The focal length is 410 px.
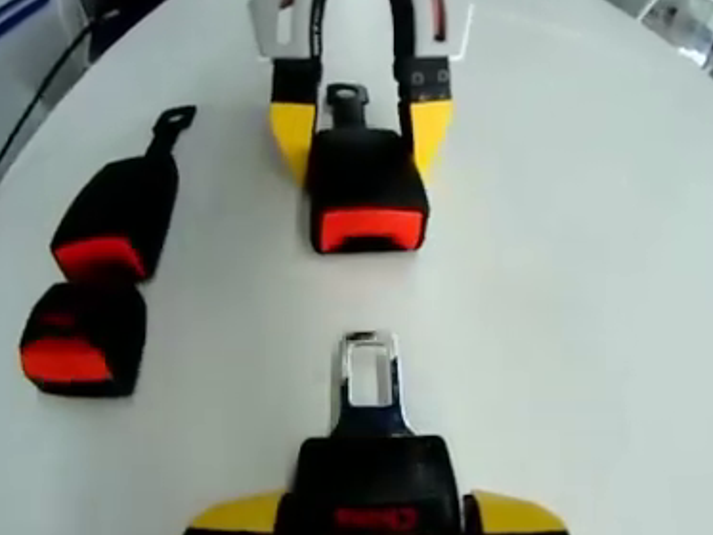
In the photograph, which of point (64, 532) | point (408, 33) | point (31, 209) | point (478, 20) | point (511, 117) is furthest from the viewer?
point (478, 20)

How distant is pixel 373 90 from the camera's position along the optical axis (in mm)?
285

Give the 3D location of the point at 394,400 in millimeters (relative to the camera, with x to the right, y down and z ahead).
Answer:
(14, 47, 139)

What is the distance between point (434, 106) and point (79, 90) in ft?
1.14

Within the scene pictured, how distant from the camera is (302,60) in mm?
165

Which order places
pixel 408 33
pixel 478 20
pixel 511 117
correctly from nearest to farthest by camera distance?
pixel 408 33 < pixel 511 117 < pixel 478 20

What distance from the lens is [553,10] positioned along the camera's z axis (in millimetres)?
586

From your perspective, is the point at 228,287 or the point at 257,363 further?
the point at 228,287

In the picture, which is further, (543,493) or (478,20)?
(478,20)

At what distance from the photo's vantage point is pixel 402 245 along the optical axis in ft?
0.58

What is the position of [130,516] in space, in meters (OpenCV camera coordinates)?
(-0.083, 0.087, 0.109)

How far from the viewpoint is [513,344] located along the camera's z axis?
0.16 meters

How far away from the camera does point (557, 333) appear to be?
0.17 m

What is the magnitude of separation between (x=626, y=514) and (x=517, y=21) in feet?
1.94

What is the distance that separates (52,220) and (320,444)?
211mm

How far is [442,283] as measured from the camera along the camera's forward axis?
0.587 ft

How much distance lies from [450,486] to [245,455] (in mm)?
72

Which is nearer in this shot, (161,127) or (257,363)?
(257,363)

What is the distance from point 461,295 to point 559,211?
9.6cm

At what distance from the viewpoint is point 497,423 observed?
0.461 feet

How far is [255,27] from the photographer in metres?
0.16

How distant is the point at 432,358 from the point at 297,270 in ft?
0.23

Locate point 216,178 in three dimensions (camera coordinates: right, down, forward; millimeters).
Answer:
(-78, -52, 216)
